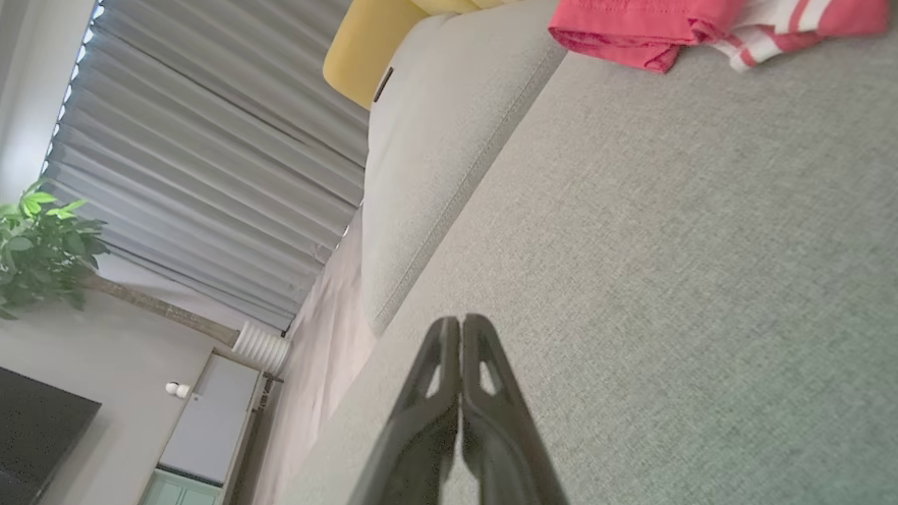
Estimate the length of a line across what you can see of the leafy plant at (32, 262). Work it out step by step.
Actual span ~ 73.9 cm
Endpoints: (8, 318), (57, 205)
Span in the image = sqrt((57 - 8)**2 + (318 - 205)**2) = 123 px
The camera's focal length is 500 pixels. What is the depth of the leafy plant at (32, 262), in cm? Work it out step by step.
Distance = focal length * actual span / span in the image = 500 * 73.9 / 123 = 300.4 cm
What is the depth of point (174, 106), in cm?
346.6
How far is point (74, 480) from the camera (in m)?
2.363
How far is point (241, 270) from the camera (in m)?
4.107
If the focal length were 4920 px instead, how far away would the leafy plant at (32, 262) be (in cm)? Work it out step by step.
Distance = focal length * actual span / span in the image = 4920 * 73.9 / 123 = 2956.0 cm
